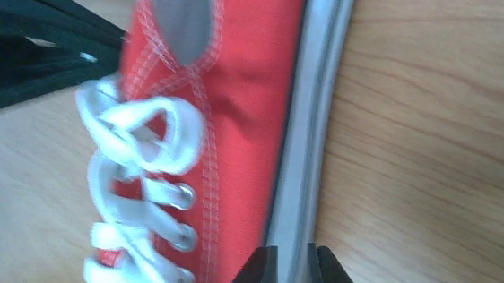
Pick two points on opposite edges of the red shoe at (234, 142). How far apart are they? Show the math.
Real size: about 9.1 cm
Edge pixels: (81, 116), (321, 157)
Size in pixels = sqrt((321 - 81)^2 + (157 - 116)^2) = 243 px
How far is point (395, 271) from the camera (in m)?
0.121
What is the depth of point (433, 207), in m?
0.117
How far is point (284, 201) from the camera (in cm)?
12.4
